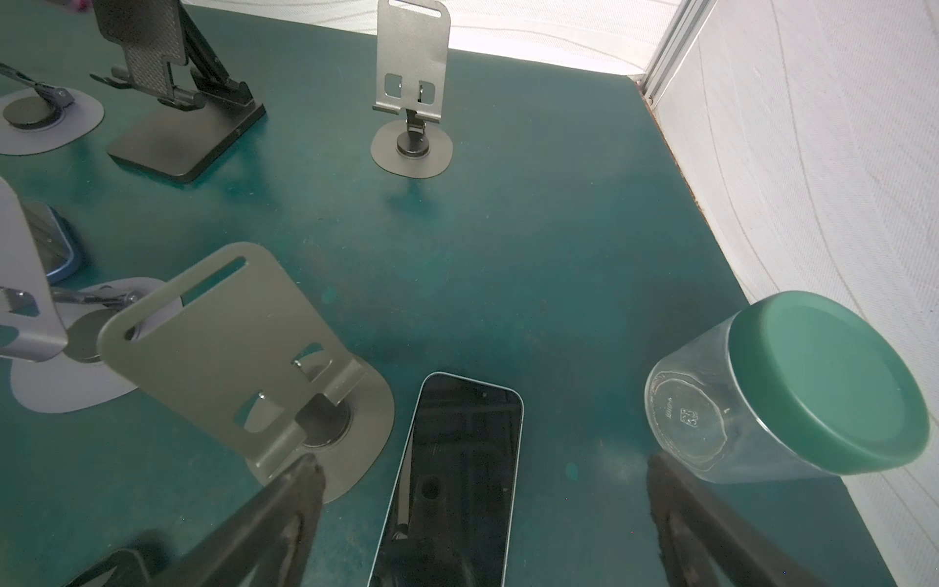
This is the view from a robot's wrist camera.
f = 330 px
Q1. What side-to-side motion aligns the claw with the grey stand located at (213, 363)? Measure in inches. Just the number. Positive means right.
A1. -4.1

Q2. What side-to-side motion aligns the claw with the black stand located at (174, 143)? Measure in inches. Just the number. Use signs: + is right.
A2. -10.6

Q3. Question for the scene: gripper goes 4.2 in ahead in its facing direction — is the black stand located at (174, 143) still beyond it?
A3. Yes

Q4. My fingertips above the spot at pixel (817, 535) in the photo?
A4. Yes

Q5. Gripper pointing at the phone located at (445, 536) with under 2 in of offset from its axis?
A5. No

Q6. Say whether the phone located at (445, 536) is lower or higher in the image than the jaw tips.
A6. Lower

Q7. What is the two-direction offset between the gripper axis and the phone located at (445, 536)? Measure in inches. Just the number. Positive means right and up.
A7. -0.8, -4.6

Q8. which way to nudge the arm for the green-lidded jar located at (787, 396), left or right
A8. right

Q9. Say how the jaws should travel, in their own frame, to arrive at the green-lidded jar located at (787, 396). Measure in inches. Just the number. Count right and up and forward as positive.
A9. 5.5, -0.9, 1.9

